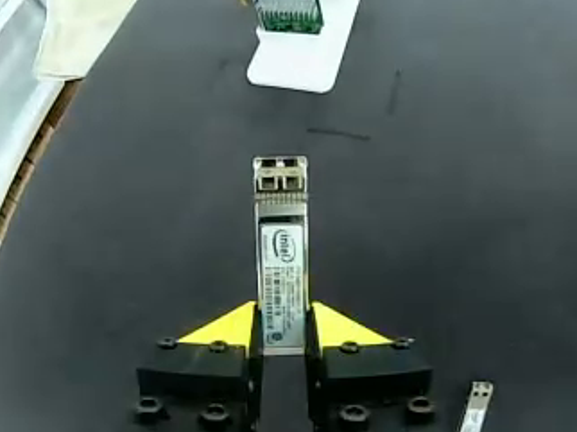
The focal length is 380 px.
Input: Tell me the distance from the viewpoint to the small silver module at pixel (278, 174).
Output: 10.7 centimeters.
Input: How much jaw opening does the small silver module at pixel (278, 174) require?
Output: 1.4 centimeters.
